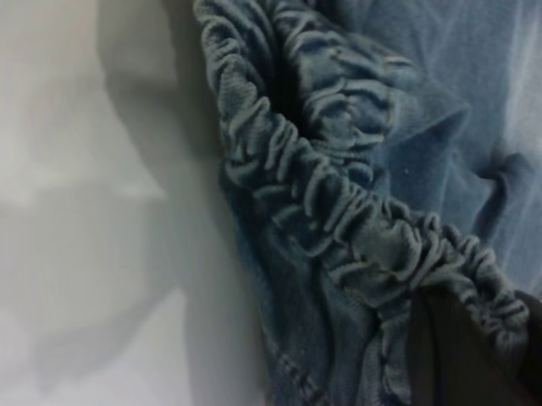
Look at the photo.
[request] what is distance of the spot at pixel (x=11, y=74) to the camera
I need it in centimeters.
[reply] Roughly 16 centimeters.
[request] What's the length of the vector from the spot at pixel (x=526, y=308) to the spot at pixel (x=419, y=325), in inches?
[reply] About 1 inch, straight-line.
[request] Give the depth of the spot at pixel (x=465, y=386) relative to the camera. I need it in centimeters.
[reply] The spot at pixel (x=465, y=386) sits about 8 centimeters away.
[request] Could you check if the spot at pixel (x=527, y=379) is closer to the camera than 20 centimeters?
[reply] Yes.
